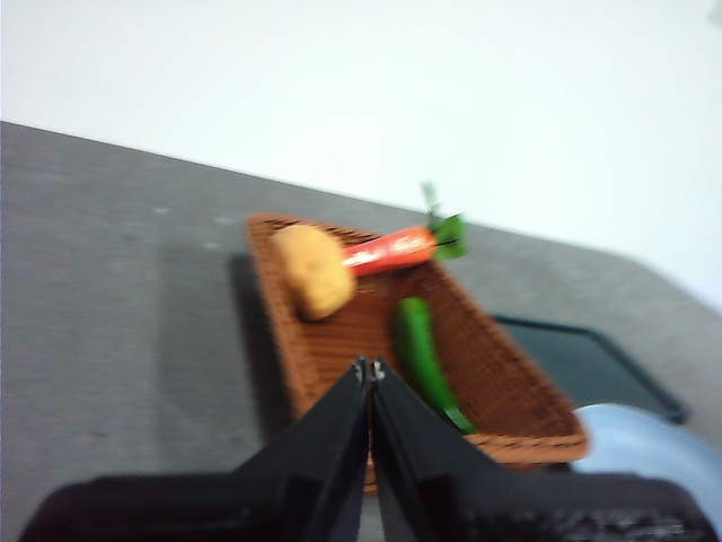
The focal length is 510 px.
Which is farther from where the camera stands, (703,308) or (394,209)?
(703,308)

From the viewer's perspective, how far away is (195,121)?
69.5 cm

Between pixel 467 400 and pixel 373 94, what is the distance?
1.715 ft

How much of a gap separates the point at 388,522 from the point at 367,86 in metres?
0.725

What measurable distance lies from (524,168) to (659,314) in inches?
13.01

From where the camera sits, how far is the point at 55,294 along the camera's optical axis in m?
0.361

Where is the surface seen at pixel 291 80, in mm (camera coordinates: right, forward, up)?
(-108, 711, 264)

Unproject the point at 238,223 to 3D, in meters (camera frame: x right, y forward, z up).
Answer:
(-0.150, 0.587, 0.056)

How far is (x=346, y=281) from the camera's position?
411 millimetres

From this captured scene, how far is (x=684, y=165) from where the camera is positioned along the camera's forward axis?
102.6cm

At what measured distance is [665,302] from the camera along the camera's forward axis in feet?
2.965

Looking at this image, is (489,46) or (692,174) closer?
(489,46)

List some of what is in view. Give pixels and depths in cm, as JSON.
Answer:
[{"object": "pepper", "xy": [421, 358], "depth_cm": 38.4}]

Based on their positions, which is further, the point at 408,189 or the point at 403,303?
the point at 408,189

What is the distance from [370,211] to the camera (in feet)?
2.608

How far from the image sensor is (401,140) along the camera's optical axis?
0.818 meters

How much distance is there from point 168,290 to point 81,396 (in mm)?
136

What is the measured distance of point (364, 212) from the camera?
78.0 centimetres
